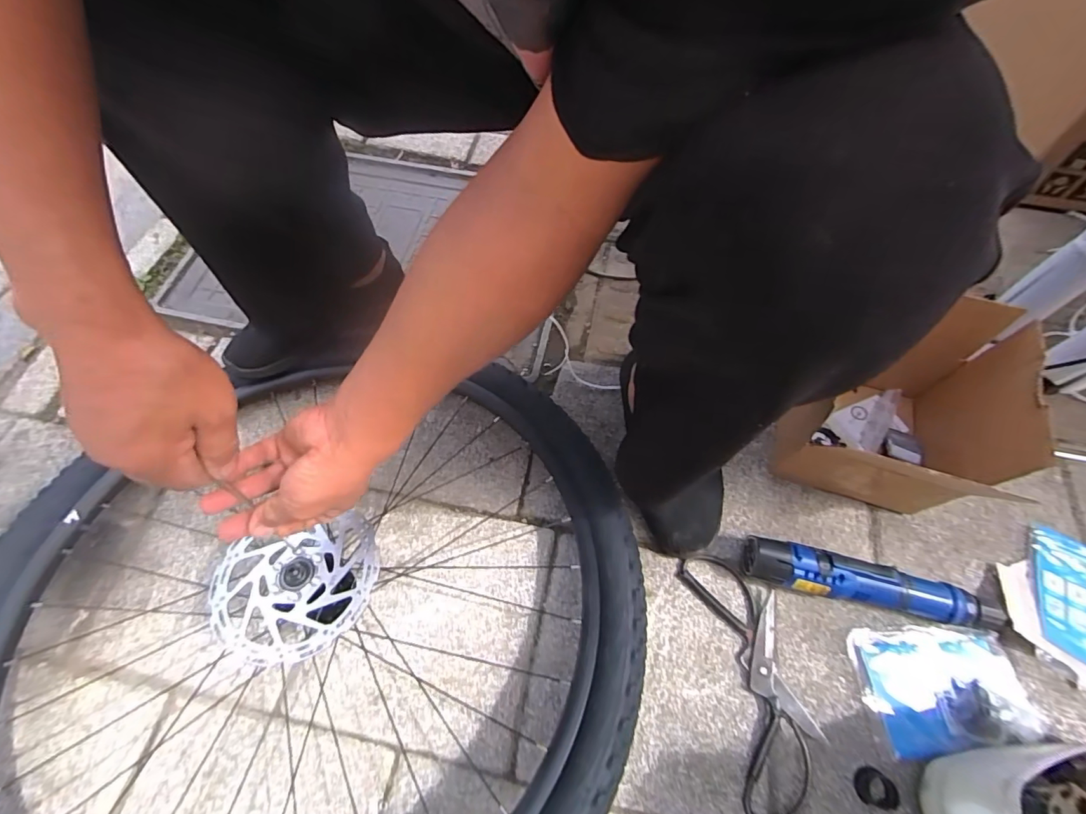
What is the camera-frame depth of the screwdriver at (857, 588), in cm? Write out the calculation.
Edge pixels: (742, 553), (1007, 619)
Actual size parallel to the image plane: about 30.2 cm
Size in pixels = sqrt((1007 - 742)^2 + (619 - 553)^2) = 273 px
Focal length: about 480 px
Distance from the camera = focal length * actual size / size in pixels = 480 * 30.2 / 273 = 53.1 cm
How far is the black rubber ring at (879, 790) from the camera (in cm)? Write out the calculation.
Edge pixels: (854, 771), (897, 809)
Actual size parallel to the image plane: about 5.5 cm
Size in pixels = sqrt((897 - 854)^2 + (809 - 771)^2) = 57 px
Distance from the camera = focal length * actual size / size in pixels = 480 * 5.5 / 57 = 46.3 cm
